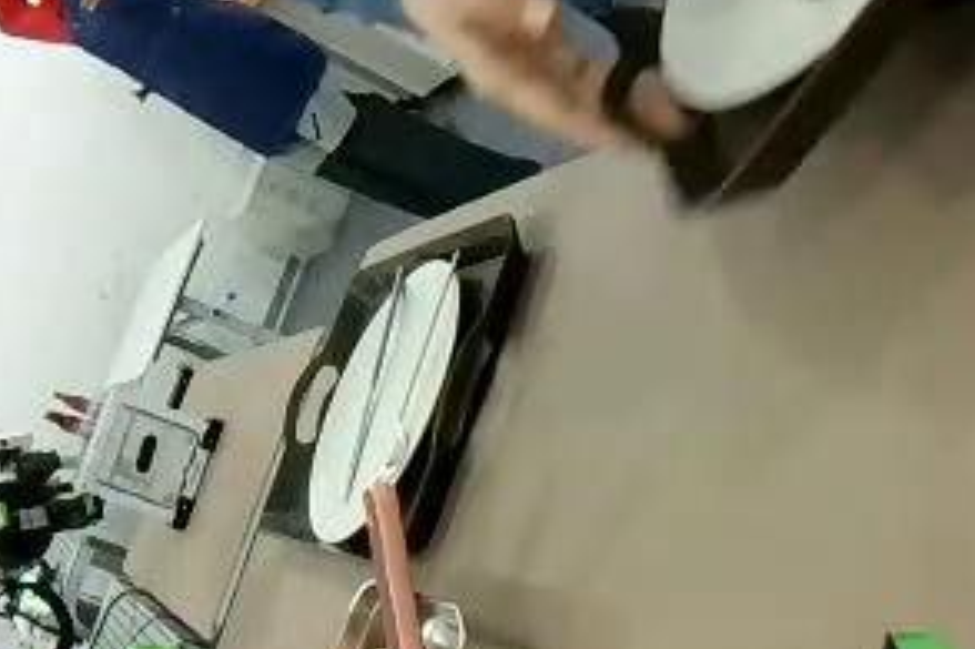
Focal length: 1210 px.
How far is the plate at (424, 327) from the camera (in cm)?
101.6
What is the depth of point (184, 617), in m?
2.236
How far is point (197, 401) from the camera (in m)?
2.986
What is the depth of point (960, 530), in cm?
44.3
